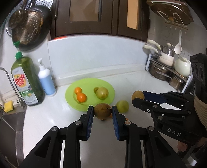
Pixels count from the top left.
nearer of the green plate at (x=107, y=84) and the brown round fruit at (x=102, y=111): The brown round fruit
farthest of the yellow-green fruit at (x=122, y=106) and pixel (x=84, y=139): The yellow-green fruit at (x=122, y=106)
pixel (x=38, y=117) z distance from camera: 23.0 cm
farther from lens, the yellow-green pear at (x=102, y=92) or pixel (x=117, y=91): Pixel (x=117, y=91)
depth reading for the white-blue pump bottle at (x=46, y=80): 27.4 cm
